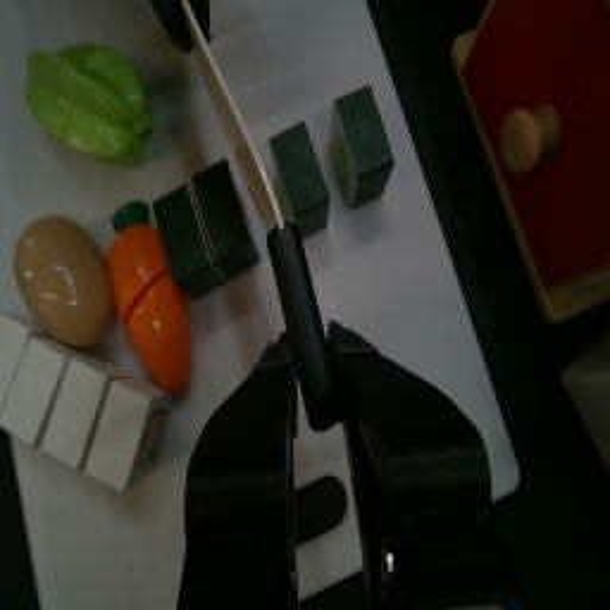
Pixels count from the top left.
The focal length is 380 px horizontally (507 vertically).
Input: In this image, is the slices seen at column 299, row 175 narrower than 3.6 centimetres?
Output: Yes.
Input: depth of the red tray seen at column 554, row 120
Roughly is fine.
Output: 19 centimetres.
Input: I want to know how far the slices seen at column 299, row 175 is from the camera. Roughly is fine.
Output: 21 centimetres.
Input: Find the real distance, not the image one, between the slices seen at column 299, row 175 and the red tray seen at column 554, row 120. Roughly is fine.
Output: 13 centimetres.
